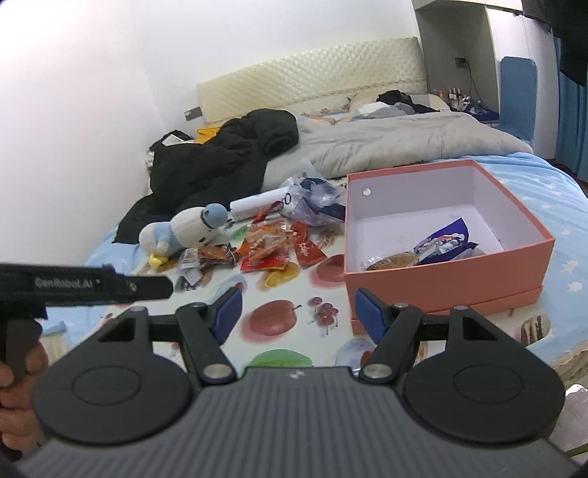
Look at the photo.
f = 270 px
Estimate how far from the lens point (336,297) is. -> The camera is 45.2 centimetres from point (336,297).
Estimate how far from the lens point (295,32) is. -> The camera is 170.6 centimetres from point (295,32).
Estimate how far from the lens point (402,364) is. -> The camera is 6.0 centimetres from point (402,364).
Estimate how far from the lens point (78,249) is. -> The camera is 117.8 centimetres from point (78,249).
Estimate how far from the lens point (80,95) is. -> The camera is 117.9 centimetres from point (80,95).
Estimate how far from the lens point (121,147) is. -> The camera is 162.6 centimetres from point (121,147).
